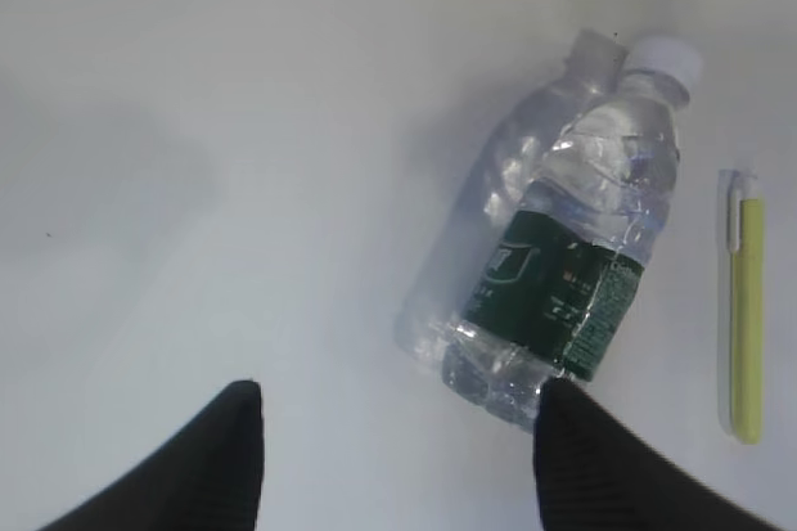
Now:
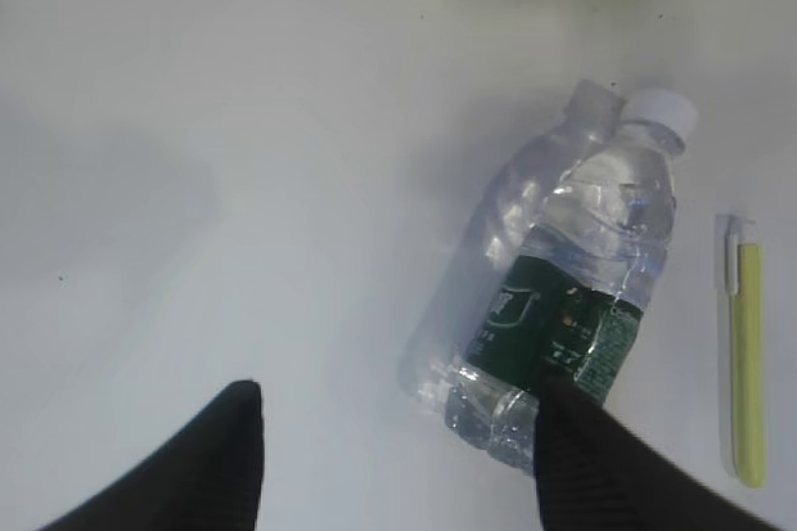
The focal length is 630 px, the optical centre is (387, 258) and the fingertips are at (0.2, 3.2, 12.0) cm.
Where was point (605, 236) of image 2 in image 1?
[606, 190]
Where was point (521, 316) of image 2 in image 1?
[519, 272]
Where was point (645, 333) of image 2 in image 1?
[646, 288]
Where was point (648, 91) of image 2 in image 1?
[652, 40]
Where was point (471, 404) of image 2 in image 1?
[468, 361]
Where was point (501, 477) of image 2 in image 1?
[498, 432]
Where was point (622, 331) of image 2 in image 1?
[622, 286]
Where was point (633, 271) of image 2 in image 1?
[634, 226]
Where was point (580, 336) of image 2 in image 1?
[580, 291]
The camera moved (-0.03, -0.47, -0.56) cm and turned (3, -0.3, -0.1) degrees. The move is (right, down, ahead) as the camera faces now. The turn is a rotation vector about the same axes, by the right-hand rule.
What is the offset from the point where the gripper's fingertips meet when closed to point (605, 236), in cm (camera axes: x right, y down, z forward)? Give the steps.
In image 1: (606, 190)
Lens distortion: small
Corrected for the turn = (606, 190) rotated by (-3, 0.3, 0.1) degrees = (609, 224)
Shift in y = 224 - 236 = -12 px
Pixels from centre = 224 - 258 = -34 px
Depth = (focal length · move down - pixels from centre · move ahead) / shift = (630 · (-0.47) - (-34) · (-0.56)) / (-12) = (-296.1 - 19.04) / (-12) = -315.14 / (-12) = 26.3 cm
Right of the camera = (x - centre x) · depth / focal length = (605 - 387) · 26.3 / 630 = 9.1 cm
Down from the camera = (y - centre y) · depth / focal length = (236 - 258) · 26.3 / 630 = -0.9 cm
From the fingertips = (right, down, depth) - fingertips = (9.1, -0.9, 26.3) - (0.2, 3.2, 12.0) = (8.9, -4.1, 14.3) cm
Would the fingertips close on that exact spot? no
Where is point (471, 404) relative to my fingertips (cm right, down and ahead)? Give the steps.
In image 1: (468, 361)
Lens distortion: small, but there's too little parallax to triangulate reliably
Depth by eye ≈ 26.4 cm
Right of the camera = (x - centre x) · depth / focal length = (471 - 387) · 26.4 / 630 = 3.5 cm
Down from the camera = (y - centre y) · depth / focal length = (404 - 258) · 26.4 / 630 = 6.1 cm
From the fingertips = (right, down, depth) - fingertips = (3.5, 6.1, 26.4) - (0.2, 3.2, 12.0) = (3.3, 2.9, 14.4) cm
Would the fingertips close on that exact spot? no
